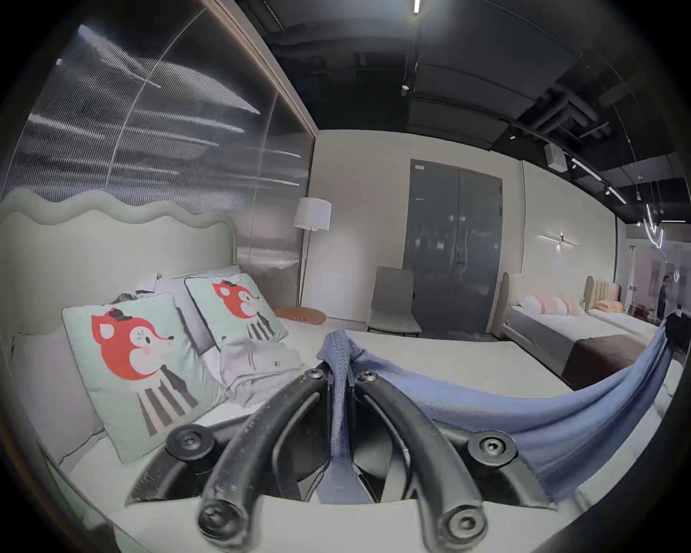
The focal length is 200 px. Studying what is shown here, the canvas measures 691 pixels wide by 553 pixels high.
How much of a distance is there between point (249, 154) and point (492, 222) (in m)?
3.009

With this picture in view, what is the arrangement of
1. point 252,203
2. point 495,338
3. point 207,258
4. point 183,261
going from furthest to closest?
point 495,338 → point 252,203 → point 207,258 → point 183,261

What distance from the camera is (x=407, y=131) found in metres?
2.354

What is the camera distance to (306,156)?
244.7cm

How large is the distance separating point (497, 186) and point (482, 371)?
2.800 metres

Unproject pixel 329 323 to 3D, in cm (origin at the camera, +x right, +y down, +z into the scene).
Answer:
(-22.2, 61.4, 263.2)

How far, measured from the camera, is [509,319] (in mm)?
2141

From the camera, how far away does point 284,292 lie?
7.513 ft

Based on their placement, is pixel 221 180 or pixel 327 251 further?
pixel 327 251

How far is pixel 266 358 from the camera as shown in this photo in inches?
28.01

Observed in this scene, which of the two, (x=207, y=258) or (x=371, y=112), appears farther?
(x=371, y=112)

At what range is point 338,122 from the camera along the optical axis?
98.55 inches

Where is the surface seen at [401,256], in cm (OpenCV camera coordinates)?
(72.3, -26.3, 260.4)

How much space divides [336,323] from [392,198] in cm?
180.0

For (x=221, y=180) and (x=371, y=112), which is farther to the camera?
(x=371, y=112)

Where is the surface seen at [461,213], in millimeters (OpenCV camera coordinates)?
(1562, -852, 2409)

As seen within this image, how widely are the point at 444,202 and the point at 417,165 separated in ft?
2.079

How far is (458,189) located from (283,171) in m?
2.254

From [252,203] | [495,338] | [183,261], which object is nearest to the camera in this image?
[183,261]

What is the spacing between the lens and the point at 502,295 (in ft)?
7.721

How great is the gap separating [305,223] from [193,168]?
1.204 m

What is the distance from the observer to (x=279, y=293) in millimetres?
2177

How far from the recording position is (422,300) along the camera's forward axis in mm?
2632
